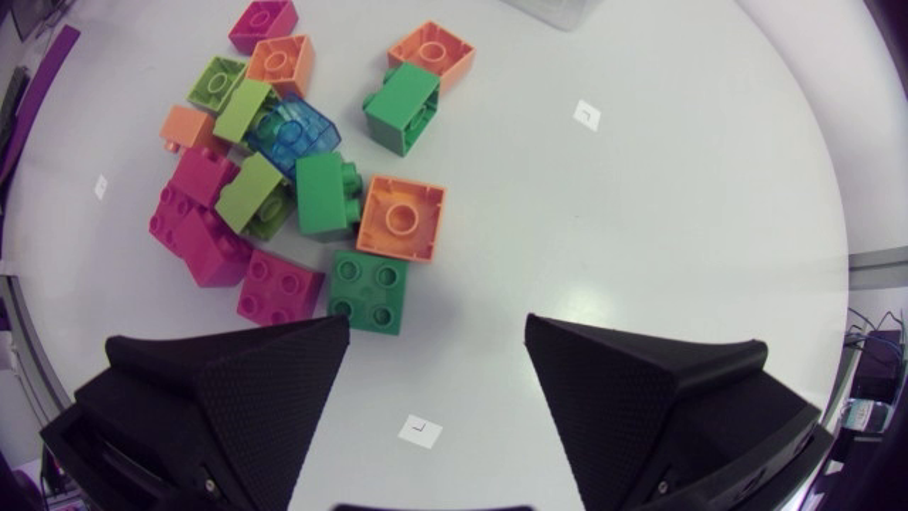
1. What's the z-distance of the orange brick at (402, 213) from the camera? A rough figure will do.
The distance from the camera to the orange brick at (402, 213) is 5 inches.
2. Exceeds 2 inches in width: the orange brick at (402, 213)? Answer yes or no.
no
